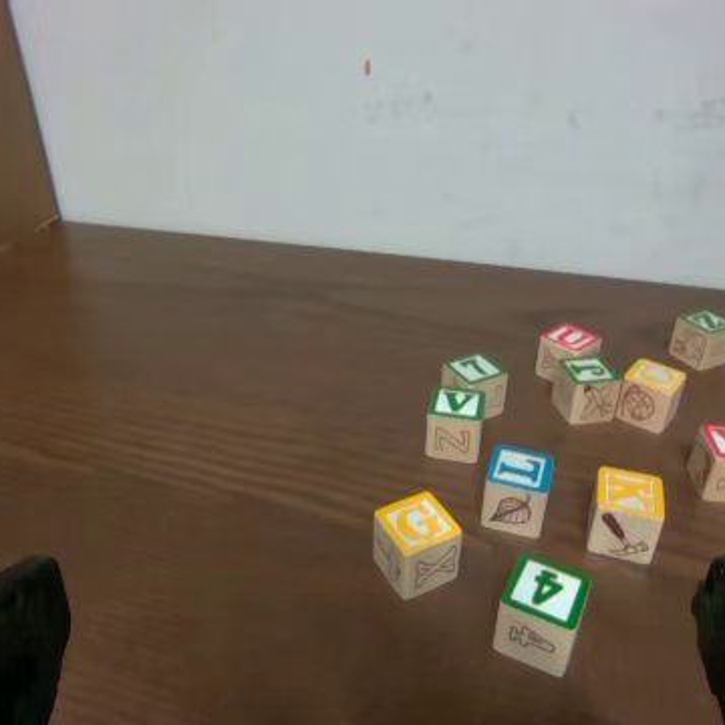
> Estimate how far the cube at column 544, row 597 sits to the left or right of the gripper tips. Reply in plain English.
The TCP must translate sideways to align with the cube at column 544, row 597, by 0.067 m right.
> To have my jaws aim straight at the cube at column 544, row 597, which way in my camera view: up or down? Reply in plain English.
Per the wrist feed, pointing the jaws at the cube at column 544, row 597 needs a move down.
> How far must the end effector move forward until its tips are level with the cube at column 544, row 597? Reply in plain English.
In the pointing direction, the distance still to close between the jaws and the cube at column 544, row 597 is 0.121 m.
